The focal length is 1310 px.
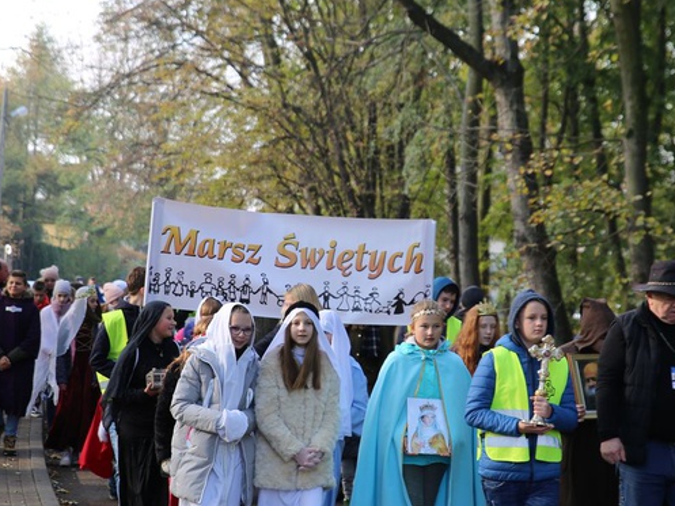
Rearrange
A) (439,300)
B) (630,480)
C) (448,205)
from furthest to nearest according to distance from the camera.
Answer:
(448,205) > (439,300) > (630,480)

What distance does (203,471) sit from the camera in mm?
7377

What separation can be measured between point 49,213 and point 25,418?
47.8 m

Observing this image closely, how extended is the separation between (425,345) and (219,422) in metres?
1.51

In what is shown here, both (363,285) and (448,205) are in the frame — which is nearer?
(363,285)

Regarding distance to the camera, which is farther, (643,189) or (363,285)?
(643,189)

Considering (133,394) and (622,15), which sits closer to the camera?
(133,394)

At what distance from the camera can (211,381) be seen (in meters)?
7.44

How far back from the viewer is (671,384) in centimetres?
692

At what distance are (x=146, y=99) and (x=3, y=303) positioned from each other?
42.0 ft

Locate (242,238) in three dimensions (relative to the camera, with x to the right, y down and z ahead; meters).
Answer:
(-0.92, -0.14, 12.73)

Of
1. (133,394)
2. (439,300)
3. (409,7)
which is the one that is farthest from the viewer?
(409,7)

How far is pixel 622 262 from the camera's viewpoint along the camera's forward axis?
1090 inches

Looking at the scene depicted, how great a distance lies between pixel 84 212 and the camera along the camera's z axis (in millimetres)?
65265

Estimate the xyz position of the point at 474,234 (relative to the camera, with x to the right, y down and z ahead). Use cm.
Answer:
(239, -33, 2286)

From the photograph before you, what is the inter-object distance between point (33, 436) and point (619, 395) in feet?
35.4

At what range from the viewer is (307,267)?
505 inches

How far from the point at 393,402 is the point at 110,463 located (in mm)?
3944

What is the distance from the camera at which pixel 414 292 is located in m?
12.8

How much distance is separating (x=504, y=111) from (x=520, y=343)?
11.0 m

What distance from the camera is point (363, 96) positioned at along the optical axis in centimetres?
2544

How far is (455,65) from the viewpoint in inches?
1071

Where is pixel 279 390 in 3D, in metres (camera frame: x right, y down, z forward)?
(-0.33, 0.79, 7.55)
